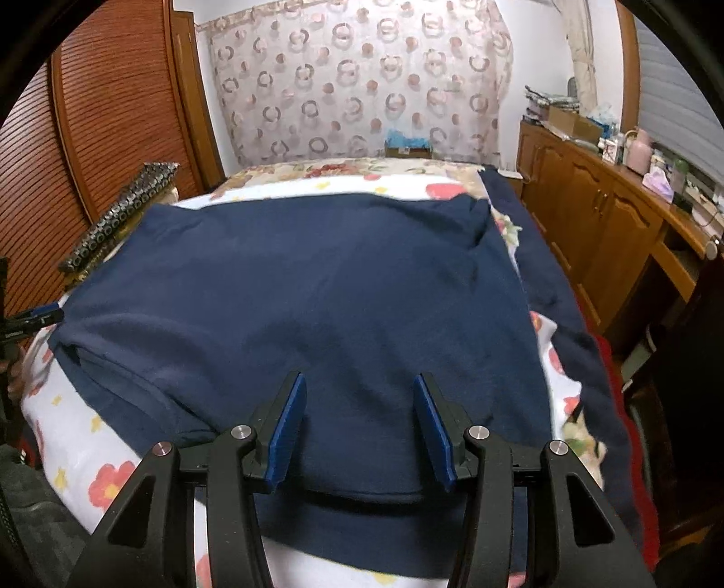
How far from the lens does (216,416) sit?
0.134 meters

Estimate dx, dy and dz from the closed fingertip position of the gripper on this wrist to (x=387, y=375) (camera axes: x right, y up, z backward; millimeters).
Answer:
(11, 2, -15)

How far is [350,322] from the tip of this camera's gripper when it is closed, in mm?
51

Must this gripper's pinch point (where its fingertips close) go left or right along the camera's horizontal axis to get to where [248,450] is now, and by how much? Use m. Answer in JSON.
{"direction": "left", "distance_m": 0.034}

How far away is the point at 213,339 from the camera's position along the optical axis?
0.583 ft

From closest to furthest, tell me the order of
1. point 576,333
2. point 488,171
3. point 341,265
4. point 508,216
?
point 341,265 → point 576,333 → point 508,216 → point 488,171

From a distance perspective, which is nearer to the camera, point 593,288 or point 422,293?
point 422,293

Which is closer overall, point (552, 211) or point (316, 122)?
point (552, 211)

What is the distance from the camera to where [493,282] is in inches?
6.96

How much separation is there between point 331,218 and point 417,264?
0.126 meters

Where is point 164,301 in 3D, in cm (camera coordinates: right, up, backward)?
(-19.1, 0.8, -22.2)

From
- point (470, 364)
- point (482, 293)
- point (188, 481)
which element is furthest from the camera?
point (482, 293)

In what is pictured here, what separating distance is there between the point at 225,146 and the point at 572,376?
8.608ft

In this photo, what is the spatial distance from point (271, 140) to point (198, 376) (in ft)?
7.461

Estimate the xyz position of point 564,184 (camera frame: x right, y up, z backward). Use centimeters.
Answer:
(107.5, 66.9, -110.5)

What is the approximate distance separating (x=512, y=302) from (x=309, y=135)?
7.087 feet

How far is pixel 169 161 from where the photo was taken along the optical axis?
0.948m

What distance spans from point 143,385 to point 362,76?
211.6cm

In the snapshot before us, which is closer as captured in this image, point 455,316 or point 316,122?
point 455,316

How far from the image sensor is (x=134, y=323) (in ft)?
0.568

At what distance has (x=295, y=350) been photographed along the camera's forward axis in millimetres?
170

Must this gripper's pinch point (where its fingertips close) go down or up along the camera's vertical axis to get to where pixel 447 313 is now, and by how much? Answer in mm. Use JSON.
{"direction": "up", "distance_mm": 34}

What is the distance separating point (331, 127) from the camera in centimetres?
174.9

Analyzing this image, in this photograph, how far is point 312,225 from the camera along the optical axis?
0.902 feet

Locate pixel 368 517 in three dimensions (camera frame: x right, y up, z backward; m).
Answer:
(0.002, -0.095, -0.102)

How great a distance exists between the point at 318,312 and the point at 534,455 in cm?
14.8

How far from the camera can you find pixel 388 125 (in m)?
1.689
